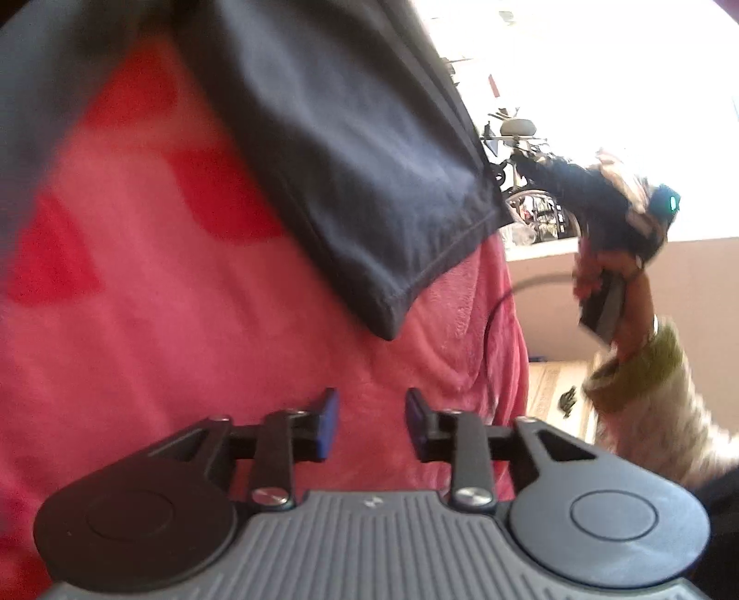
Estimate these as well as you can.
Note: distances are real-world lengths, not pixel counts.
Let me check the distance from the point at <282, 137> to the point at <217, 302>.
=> Approximately 7.1 centimetres
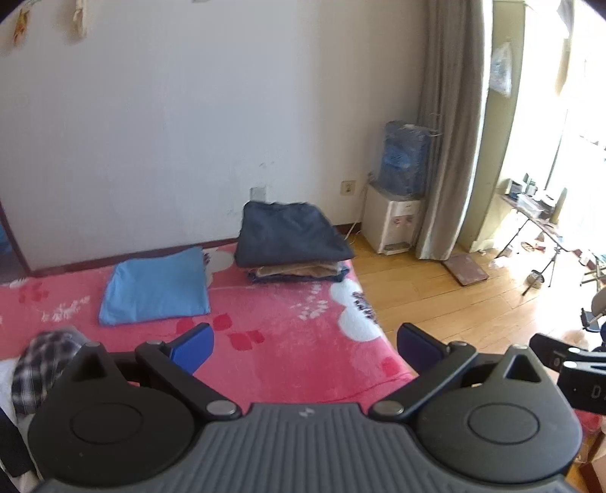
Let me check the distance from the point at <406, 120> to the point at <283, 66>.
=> Approximately 71.6 centimetres
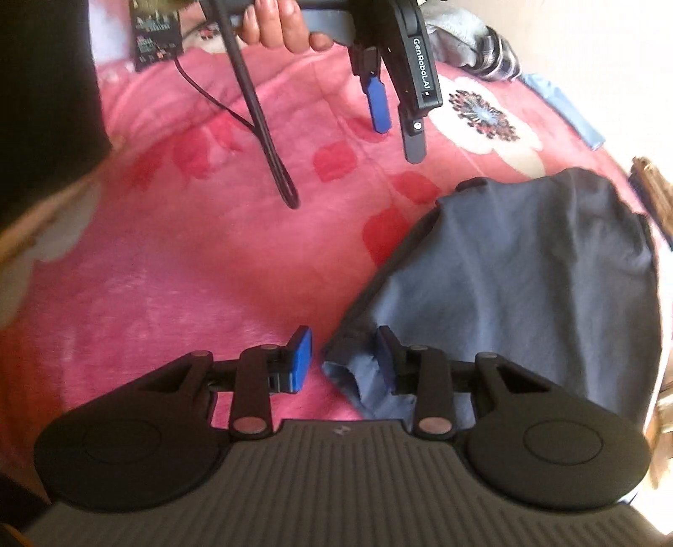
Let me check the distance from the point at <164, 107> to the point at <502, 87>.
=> Approximately 63.3 centimetres
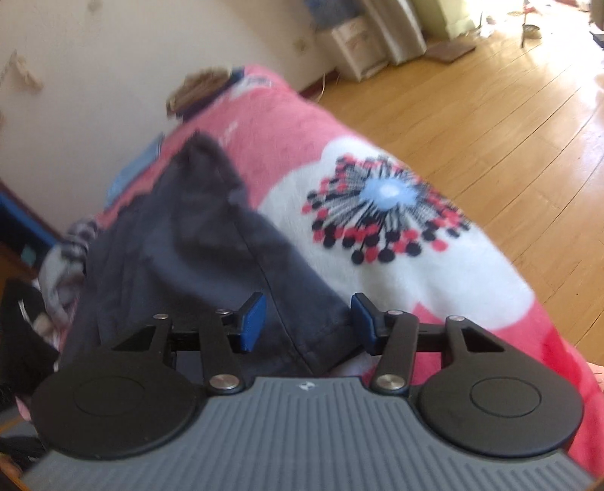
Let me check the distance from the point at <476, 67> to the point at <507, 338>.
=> Approximately 142.2 centimetres
